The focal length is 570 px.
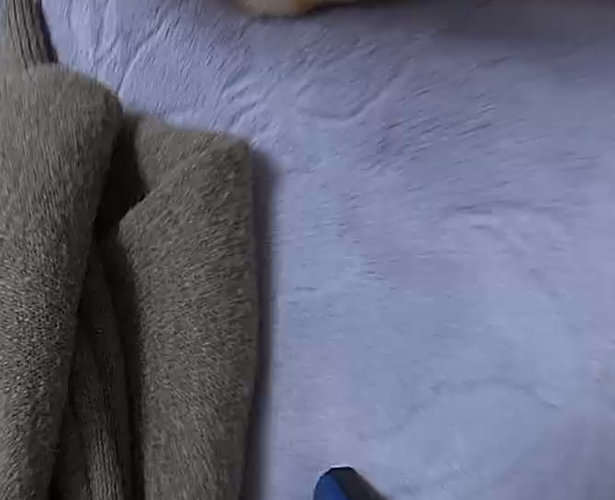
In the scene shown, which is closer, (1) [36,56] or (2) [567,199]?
(2) [567,199]

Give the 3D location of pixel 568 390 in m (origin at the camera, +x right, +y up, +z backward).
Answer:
(0.054, -0.025, -0.104)

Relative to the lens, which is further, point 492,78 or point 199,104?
point 199,104

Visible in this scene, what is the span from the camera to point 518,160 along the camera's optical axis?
0.115 metres

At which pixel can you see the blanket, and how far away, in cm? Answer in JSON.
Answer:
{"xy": [568, 257], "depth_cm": 10.8}

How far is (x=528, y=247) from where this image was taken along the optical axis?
111mm

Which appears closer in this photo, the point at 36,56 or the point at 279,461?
the point at 279,461

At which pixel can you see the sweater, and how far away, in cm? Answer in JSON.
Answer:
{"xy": [9, 349], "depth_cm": 10.7}

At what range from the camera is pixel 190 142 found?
5.16 inches

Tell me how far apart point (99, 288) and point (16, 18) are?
0.372 ft

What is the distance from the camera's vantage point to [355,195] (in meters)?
0.127

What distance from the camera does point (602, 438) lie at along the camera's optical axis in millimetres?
99

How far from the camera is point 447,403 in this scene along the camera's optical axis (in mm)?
112

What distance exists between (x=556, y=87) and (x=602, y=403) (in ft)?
0.212

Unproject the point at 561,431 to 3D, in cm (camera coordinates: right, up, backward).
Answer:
(5.4, -3.3, -10.3)

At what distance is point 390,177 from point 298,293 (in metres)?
0.033

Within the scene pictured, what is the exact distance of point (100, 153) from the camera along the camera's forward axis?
0.404 feet

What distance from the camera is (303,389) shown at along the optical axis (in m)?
0.124

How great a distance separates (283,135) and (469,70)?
0.048 meters
